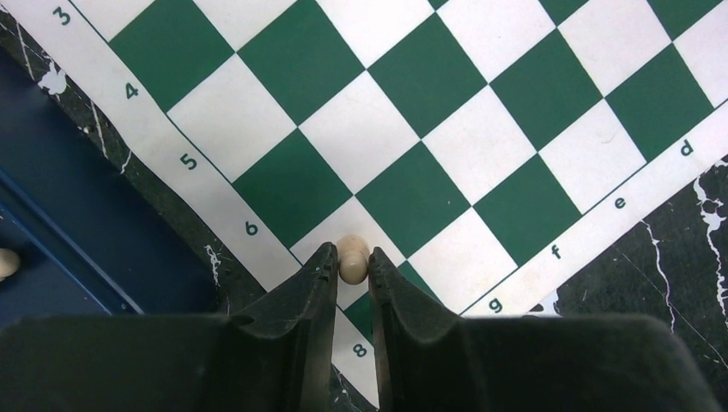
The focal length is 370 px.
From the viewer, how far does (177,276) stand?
140mm

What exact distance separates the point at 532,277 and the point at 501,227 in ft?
0.094

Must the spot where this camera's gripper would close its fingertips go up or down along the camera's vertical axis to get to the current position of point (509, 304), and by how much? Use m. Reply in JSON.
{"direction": "down", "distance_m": 0.026}

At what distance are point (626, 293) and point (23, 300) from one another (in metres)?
0.271

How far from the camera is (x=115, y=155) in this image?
15.3cm

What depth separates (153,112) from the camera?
0.150 meters

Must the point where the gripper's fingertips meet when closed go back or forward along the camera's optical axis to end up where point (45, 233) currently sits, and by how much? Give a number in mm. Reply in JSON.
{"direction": "back", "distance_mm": 48}

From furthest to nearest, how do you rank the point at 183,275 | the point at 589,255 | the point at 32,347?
1. the point at 589,255
2. the point at 183,275
3. the point at 32,347

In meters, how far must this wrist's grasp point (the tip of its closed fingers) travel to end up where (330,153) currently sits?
0.043

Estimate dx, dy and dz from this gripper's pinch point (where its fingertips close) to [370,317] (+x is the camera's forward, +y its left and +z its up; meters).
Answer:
(0.018, -0.008, -0.031)

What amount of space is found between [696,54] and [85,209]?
250mm

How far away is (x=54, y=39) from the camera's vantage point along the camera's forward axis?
0.474 ft

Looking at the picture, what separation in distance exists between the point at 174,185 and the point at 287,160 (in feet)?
0.158

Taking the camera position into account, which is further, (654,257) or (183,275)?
(654,257)

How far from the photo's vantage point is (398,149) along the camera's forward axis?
0.158 metres

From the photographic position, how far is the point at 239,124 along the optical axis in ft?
0.500

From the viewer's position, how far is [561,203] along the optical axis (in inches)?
6.52

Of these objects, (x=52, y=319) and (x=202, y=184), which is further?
(x=202, y=184)

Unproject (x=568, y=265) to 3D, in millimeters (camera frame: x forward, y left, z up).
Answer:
(170, -98, -26)

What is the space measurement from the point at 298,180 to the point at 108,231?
0.071 meters

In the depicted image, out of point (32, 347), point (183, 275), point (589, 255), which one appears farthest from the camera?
point (589, 255)

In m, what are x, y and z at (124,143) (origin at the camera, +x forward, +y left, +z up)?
(0.152, 0.097, 0.027)

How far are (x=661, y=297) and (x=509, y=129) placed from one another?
0.369 feet

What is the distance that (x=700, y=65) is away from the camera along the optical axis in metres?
0.160

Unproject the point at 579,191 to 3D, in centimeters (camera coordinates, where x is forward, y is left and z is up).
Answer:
(16.5, -9.9, 0.8)

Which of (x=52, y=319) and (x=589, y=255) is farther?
(x=589, y=255)

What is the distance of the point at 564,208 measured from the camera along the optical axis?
0.166 meters
